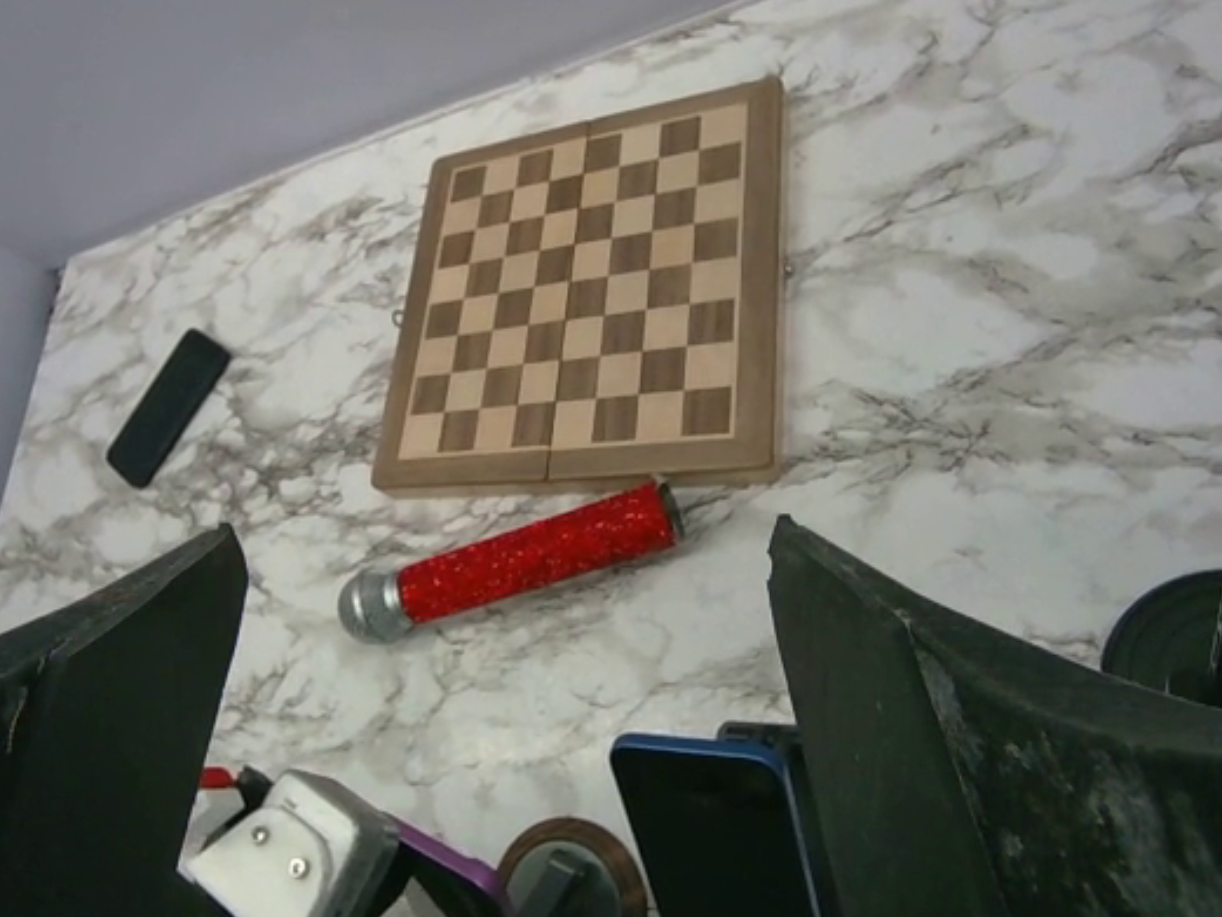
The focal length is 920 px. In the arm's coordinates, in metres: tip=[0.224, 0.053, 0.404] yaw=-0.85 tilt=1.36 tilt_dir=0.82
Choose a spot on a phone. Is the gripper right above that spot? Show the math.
Phone: pixel (709, 805)
Where the gripper would land: (882, 774)
Gap right in the picture ≈ -0.049 m
Gap up in the picture ≈ -0.021 m
Picture right, in the arm's axes = (cos(yaw), sin(yaw)) = (cos(-0.85), sin(-0.85)) = (0.660, -0.751)
Picture up, in the arm's axes = (-sin(yaw), cos(yaw)) = (0.751, 0.660)
Move = gap right × picture right + gap up × picture up = -0.049 × (0.660, -0.751) + (-0.021) × (0.751, 0.660) = (-0.048, 0.023) m
New position = tip + move = (0.224, 0.053) + (-0.048, 0.023) = (0.176, 0.076) m
Length of the move = √((-0.048)² + 0.023²) = 0.053 m
Lined up (within 0.02 m)? 0.053 ≥ 0.02, so no
